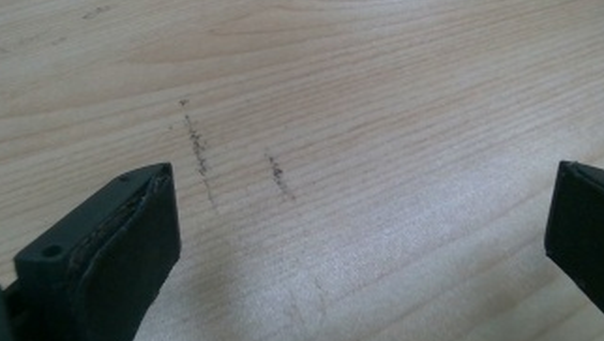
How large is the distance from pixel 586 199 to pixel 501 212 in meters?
0.040

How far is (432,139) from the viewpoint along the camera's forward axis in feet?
0.426

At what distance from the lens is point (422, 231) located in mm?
118

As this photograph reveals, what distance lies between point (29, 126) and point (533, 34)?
0.182 metres

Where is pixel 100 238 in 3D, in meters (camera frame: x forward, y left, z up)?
(0.067, 0.032, -0.011)

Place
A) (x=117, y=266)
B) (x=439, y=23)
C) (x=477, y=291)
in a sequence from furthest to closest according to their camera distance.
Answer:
(x=439, y=23)
(x=477, y=291)
(x=117, y=266)

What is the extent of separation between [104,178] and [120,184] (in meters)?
0.058

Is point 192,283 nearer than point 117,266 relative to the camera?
No

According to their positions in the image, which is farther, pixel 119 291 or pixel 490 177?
pixel 490 177

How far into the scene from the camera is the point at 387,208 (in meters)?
0.121

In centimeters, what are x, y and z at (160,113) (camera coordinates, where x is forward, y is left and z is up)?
(14.0, 4.8, 2.0)

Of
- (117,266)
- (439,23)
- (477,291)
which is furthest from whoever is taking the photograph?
(439,23)

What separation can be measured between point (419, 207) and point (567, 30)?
92 millimetres

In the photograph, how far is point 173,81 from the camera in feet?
0.476

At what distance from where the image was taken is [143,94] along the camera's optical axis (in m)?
0.143

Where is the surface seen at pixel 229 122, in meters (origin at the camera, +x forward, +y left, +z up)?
(0.137, 0.024, 0.016)

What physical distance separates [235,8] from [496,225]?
0.399 ft

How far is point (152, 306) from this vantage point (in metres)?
0.114

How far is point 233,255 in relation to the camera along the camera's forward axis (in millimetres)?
118

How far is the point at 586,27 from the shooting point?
0.145 metres

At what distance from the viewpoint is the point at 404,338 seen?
0.107 metres

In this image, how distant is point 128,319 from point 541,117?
0.131 metres
